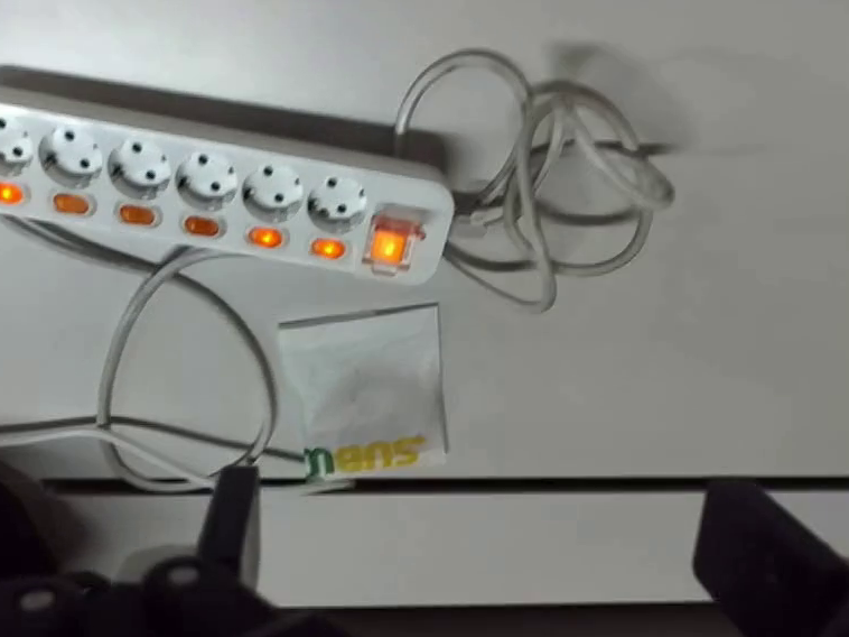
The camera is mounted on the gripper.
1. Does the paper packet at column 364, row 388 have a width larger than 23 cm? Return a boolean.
False
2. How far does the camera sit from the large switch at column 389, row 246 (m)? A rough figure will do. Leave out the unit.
0.54
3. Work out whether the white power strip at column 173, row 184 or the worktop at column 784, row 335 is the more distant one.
worktop
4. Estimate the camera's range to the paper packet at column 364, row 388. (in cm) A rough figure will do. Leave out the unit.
66
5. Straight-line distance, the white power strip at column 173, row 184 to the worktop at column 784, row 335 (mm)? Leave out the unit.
499
